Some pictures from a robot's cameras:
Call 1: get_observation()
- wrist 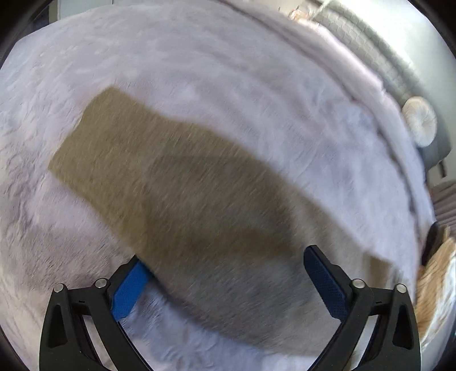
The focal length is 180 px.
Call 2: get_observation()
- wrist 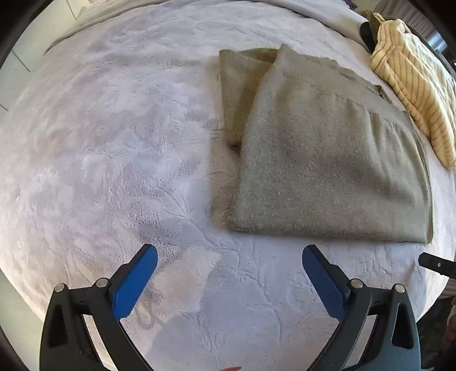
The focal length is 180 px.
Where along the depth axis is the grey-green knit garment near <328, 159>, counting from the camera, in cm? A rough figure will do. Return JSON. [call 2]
{"answer_cm": 17}
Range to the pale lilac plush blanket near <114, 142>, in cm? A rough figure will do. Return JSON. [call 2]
{"answer_cm": 16}
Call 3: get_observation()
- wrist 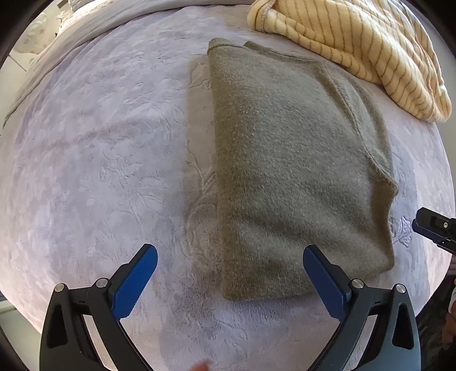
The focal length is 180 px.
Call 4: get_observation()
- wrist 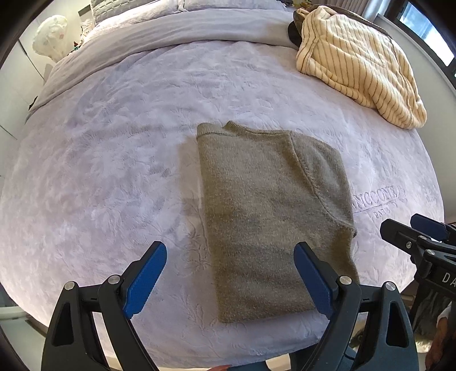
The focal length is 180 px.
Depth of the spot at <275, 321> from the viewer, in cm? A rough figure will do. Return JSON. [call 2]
{"answer_cm": 14}
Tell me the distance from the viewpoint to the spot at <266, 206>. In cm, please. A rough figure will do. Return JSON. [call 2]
{"answer_cm": 16}
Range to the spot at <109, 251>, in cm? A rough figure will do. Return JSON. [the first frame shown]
{"answer_cm": 9}
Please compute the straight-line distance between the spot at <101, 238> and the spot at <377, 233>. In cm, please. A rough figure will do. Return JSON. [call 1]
{"answer_cm": 27}
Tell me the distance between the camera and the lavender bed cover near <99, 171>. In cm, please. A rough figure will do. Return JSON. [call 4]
{"answer_cm": 26}
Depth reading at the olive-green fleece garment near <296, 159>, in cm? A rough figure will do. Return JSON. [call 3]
{"answer_cm": 12}
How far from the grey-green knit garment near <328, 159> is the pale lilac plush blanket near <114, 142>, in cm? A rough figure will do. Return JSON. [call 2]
{"answer_cm": 24}
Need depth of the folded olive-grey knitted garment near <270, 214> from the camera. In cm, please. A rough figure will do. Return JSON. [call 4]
{"answer_cm": 21}
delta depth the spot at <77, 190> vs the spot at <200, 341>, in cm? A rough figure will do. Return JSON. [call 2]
{"answer_cm": 2}
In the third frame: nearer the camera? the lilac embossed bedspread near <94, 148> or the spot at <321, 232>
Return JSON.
{"answer": "spot at <321, 232>"}
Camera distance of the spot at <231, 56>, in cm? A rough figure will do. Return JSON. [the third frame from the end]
{"answer_cm": 19}
